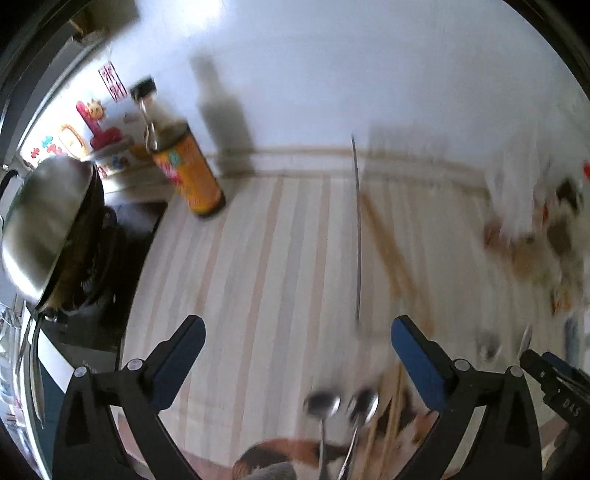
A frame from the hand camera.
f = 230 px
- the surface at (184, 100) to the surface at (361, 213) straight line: 31.1cm
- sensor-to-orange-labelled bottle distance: 25.2cm
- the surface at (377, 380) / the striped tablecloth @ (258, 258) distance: 21.5cm
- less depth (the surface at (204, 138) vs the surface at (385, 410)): The surface at (385, 410)
